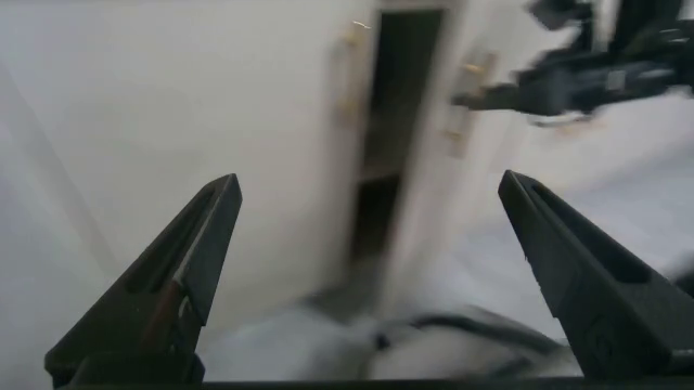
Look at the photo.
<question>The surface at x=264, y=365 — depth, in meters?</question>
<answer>0.758 meters</answer>
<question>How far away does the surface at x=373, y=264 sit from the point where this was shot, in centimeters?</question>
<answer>78.3 centimeters</answer>
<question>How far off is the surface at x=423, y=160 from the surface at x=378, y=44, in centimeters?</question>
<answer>24.9 centimeters</answer>
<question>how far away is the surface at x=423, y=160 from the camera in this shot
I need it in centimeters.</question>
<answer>62.1 centimeters</answer>
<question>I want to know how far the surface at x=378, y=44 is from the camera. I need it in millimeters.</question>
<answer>425 millimeters</answer>
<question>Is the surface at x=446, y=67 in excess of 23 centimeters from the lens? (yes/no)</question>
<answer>yes</answer>
